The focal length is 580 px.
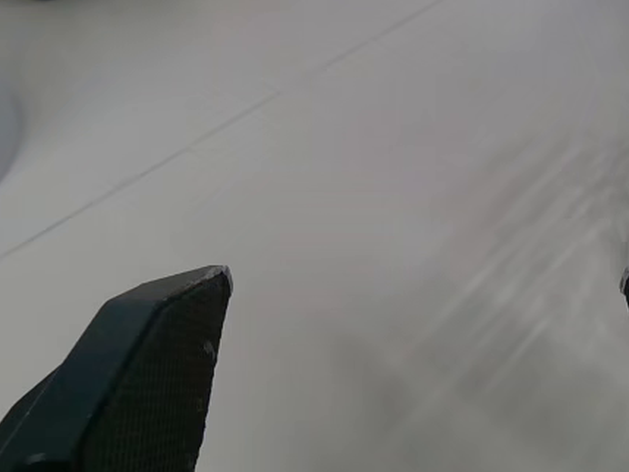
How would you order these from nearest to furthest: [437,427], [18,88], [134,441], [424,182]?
[134,441] < [437,427] < [424,182] < [18,88]

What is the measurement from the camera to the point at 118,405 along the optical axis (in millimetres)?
64

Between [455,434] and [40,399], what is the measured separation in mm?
168

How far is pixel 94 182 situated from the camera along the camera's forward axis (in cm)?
30.1

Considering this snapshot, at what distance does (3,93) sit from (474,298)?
0.255m

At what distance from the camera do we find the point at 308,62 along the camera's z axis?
35.5 cm

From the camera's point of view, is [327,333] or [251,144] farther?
[251,144]

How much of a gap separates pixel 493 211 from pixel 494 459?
0.118 meters

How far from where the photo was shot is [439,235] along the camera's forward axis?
0.857 feet

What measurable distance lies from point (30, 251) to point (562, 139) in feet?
0.873

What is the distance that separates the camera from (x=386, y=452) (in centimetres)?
19.9

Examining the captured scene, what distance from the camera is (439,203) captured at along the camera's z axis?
274mm

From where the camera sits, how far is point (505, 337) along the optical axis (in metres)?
0.226

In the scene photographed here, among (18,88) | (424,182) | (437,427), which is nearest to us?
(437,427)

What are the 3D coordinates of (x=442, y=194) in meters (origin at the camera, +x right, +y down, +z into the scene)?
(0.062, -0.020, 0.277)

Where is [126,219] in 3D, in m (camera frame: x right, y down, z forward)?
(-0.088, -0.008, 0.283)

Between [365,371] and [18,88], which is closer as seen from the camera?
[365,371]

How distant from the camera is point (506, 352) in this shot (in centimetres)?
22.1

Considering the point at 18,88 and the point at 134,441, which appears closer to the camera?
the point at 134,441

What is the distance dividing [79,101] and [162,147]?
0.223 ft

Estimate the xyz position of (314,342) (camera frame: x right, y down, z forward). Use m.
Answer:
(0.001, 0.042, 0.230)

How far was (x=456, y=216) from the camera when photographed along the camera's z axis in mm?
268

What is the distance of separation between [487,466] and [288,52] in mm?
269
